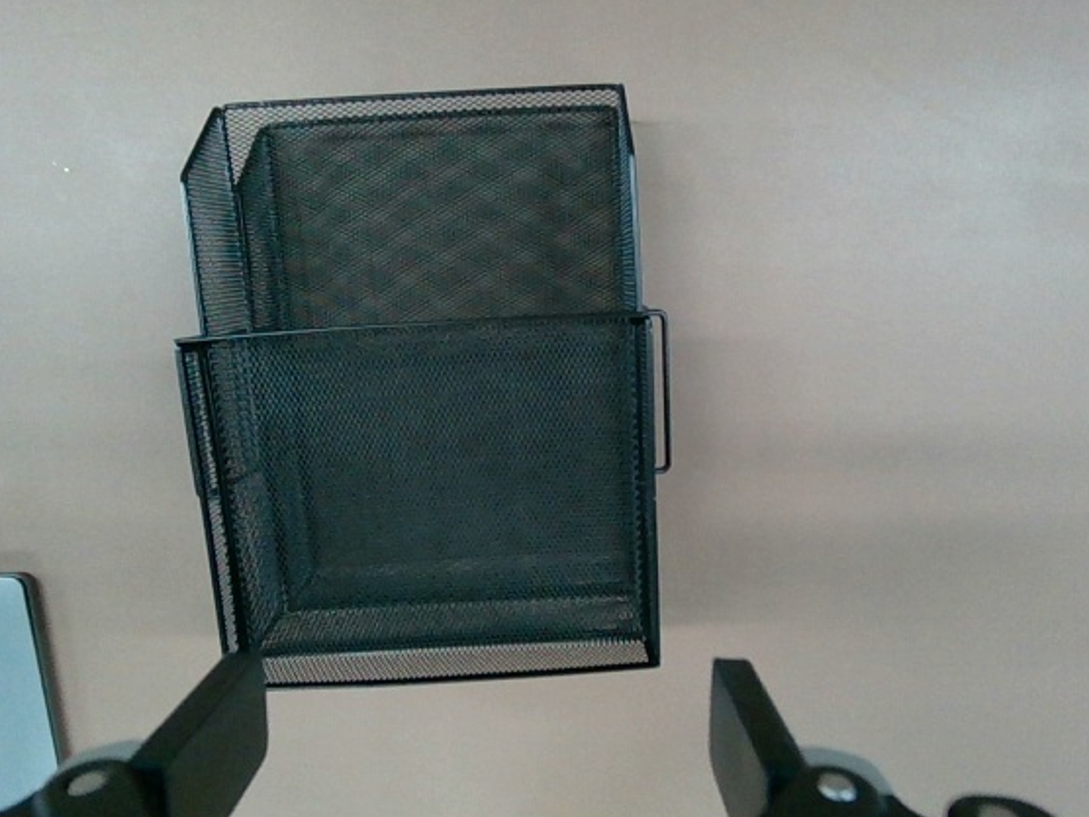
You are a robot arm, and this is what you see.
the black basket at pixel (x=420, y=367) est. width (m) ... 0.25
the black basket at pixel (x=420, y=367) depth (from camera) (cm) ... 54
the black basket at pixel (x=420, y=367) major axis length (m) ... 0.37
